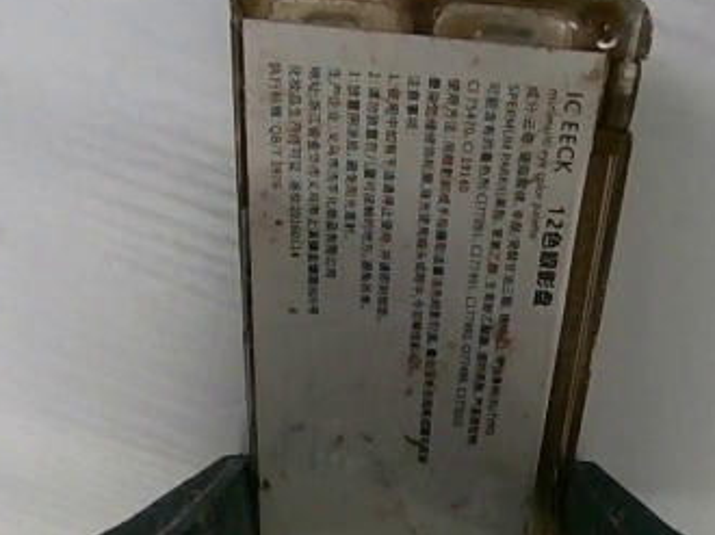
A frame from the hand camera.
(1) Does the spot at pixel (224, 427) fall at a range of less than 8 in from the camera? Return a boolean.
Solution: true
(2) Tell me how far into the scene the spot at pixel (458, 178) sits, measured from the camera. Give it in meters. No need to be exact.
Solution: 0.11 m
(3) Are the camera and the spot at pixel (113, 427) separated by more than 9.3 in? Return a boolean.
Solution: false
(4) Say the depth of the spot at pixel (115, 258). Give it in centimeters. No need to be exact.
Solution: 14 cm
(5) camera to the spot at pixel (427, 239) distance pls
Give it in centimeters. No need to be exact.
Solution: 11 cm
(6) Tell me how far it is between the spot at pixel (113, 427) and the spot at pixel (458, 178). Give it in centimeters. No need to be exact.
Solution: 8 cm
